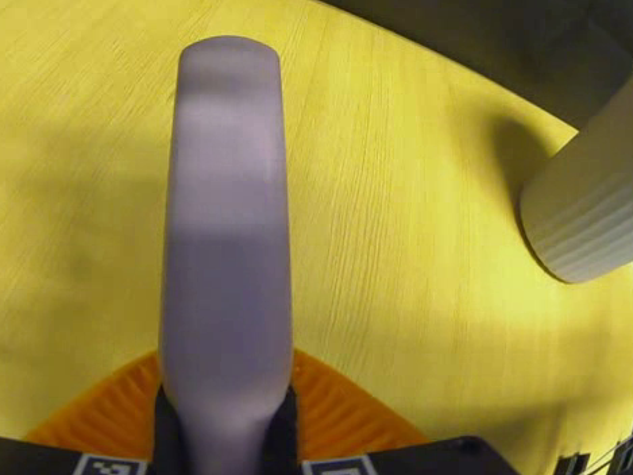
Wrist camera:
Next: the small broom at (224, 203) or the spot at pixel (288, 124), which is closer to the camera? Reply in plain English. Checking the small broom at (224, 203) against the spot at pixel (288, 124), the one with less depth is the small broom at (224, 203).
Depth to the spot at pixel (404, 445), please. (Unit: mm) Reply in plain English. The spot at pixel (404, 445) is at a depth of 95 mm.
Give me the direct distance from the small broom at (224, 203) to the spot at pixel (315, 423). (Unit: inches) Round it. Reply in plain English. The 3D distance between the small broom at (224, 203) and the spot at pixel (315, 423) comes to 3 in.
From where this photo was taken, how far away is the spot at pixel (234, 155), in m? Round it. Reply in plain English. The range from the camera to the spot at pixel (234, 155) is 0.12 m.
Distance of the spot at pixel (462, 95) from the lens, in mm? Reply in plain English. In camera coordinates, the spot at pixel (462, 95) has a depth of 589 mm.
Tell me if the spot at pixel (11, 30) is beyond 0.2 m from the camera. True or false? True.
